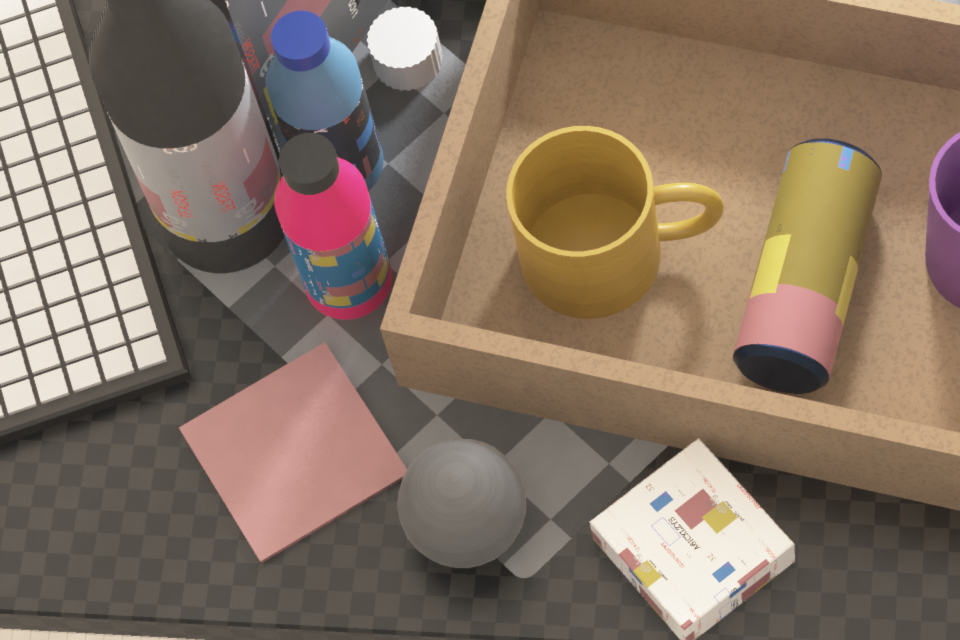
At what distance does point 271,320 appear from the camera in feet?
5.59

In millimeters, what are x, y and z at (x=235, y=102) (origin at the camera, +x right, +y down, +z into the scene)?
(-128, -114, 1584)

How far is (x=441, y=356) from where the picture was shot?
1.62m

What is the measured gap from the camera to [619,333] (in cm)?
167.3

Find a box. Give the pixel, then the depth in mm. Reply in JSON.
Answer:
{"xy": [692, 541], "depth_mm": 1591}

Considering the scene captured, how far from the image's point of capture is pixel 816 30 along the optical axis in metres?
1.70

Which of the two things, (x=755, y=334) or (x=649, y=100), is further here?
(x=649, y=100)

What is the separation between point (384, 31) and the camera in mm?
1744

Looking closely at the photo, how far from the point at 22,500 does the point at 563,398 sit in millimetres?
307

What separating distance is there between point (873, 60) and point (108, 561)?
0.51 metres

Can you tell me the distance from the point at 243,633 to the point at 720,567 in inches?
10.35

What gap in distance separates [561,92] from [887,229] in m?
0.20

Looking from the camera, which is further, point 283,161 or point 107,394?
point 107,394

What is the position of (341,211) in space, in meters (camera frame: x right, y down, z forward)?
(-0.073, -0.057, 1.599)

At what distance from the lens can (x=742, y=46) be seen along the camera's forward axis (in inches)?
68.43

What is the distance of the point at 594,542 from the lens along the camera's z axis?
1.63m

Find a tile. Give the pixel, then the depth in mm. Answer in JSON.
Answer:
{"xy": [293, 452], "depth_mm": 1664}

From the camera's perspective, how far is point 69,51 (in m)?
1.77
